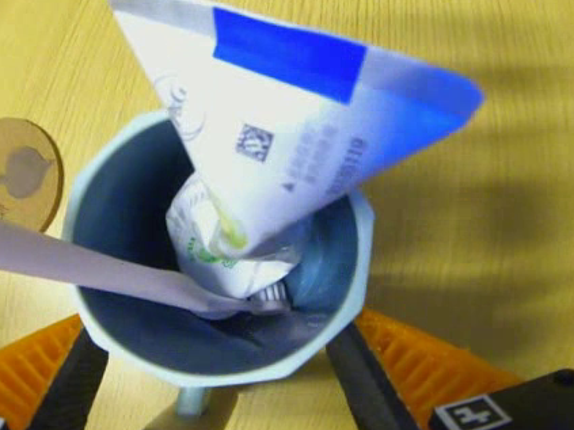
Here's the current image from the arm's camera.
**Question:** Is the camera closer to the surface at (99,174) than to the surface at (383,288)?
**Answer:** yep

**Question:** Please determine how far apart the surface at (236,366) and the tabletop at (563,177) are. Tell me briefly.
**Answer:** From the surface at (236,366) to the tabletop at (563,177) it is 8.3 inches.

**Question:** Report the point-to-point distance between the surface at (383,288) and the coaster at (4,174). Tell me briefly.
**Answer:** Going straight from the surface at (383,288) to the coaster at (4,174) covers 8.7 inches.

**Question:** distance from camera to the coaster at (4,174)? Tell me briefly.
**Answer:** From the lens, the coaster at (4,174) is about 8.4 inches away.

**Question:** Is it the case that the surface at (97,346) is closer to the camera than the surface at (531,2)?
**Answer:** yep

